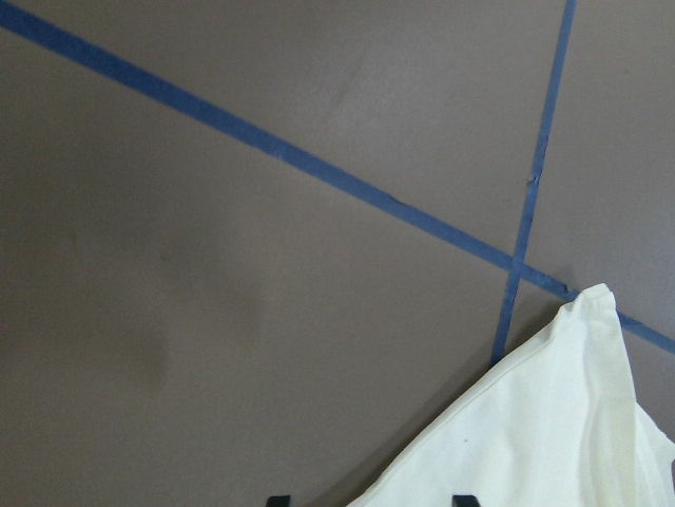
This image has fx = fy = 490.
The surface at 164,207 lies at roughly 20.5 centimeters from the camera.
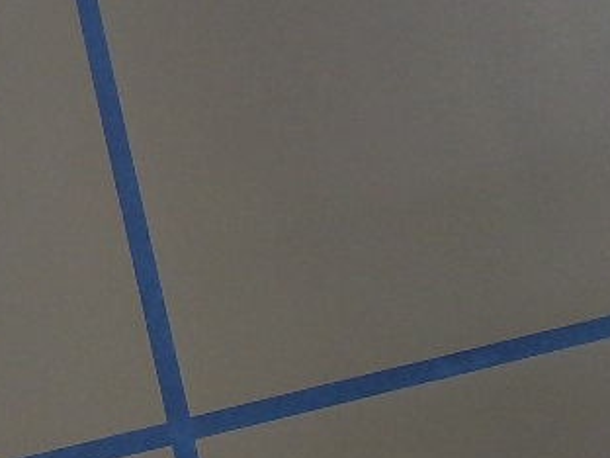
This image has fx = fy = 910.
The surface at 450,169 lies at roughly 42.8 centimeters from the camera.
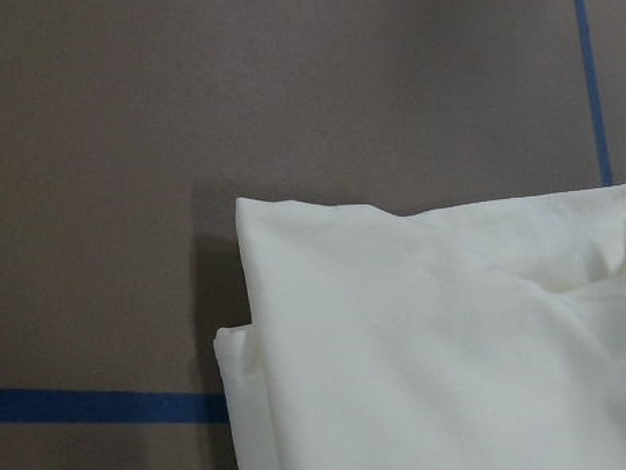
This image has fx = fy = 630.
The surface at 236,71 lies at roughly 26.8 centimeters from the camera.
